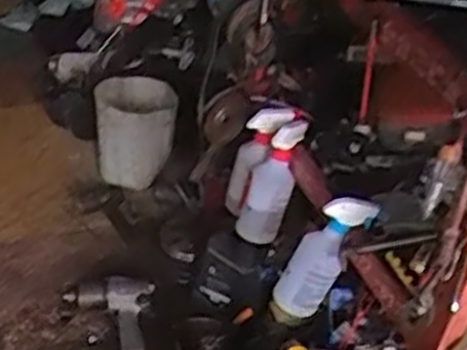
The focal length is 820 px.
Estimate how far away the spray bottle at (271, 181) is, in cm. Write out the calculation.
Edges: (293, 120), (254, 244)
Real size ~ 21.7 cm
Size in pixels = sqrt((293 - 254)**2 + (244 - 120)**2) = 130 px
Distance from the camera = focal length * real size / size in pixels = 820 * 21.7 / 130 = 136.9 cm
